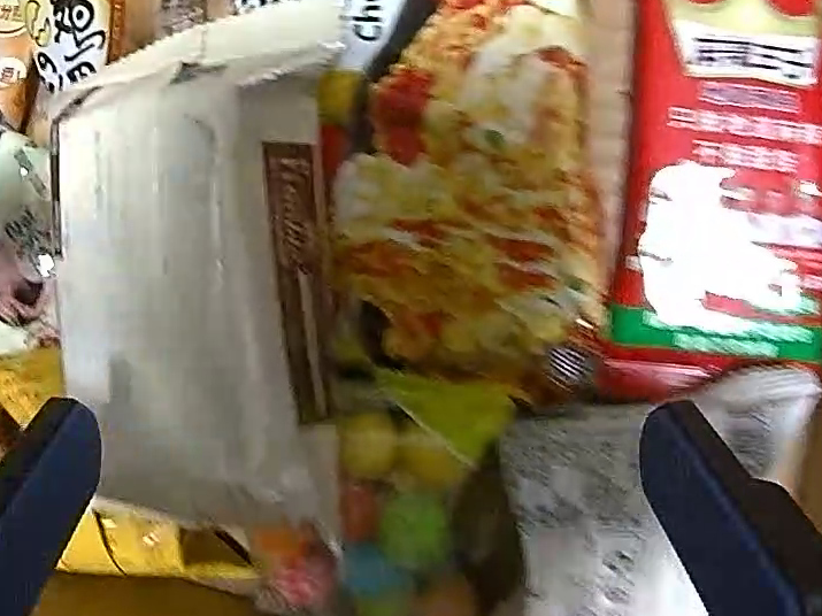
Could you tell me the width of the white packet near 184,152? Answer in centimetres. 6.0 cm
Give me the depth of the white packet near 184,152. Answer in centimetres. 14.3 cm
